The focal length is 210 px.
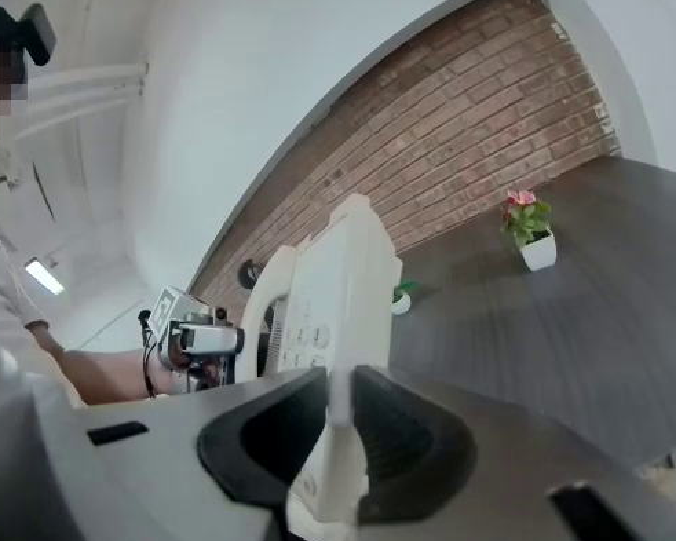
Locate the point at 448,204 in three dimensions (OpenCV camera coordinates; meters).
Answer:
(0.428, -0.256, 0.730)

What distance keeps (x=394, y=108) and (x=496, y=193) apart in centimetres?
48.8

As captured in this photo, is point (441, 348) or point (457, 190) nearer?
point (441, 348)

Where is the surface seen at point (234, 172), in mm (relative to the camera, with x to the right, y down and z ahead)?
(-522, -492, 927)

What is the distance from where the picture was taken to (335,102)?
0.696 meters

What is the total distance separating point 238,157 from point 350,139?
53.7cm

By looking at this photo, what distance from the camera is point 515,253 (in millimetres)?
402

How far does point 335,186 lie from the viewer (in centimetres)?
90.0

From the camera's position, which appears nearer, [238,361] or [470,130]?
[238,361]

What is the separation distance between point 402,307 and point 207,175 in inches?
48.51

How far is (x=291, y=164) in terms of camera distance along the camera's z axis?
92.9 centimetres

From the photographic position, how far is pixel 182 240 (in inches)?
61.11

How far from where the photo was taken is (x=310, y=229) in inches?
42.75

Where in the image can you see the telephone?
(336, 321)

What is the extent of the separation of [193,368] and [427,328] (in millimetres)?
426

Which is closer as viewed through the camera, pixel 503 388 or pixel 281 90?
pixel 503 388

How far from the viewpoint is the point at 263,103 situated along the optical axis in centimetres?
67.8

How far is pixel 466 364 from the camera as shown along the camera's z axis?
29.0 cm
